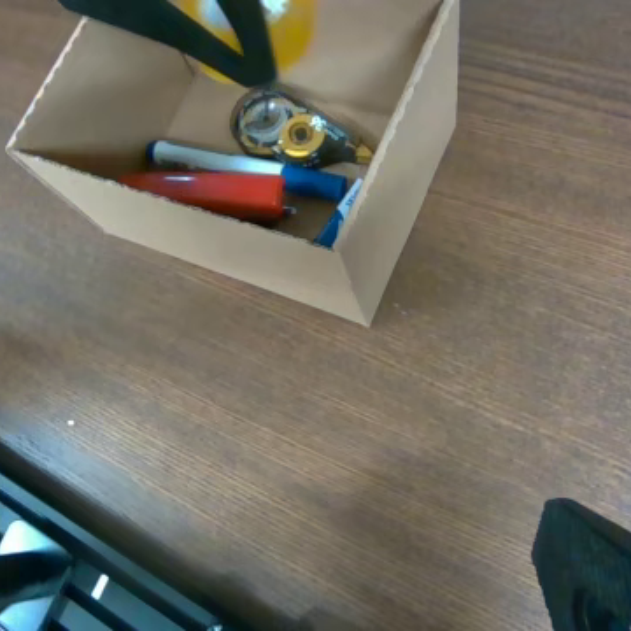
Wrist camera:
Left/right direction to push the box located at (128, 95) to the red marker located at (242, 195): right.
Sliding the red marker located at (242, 195) over to the box located at (128, 95) would move it in the image in this vertical direction: up.
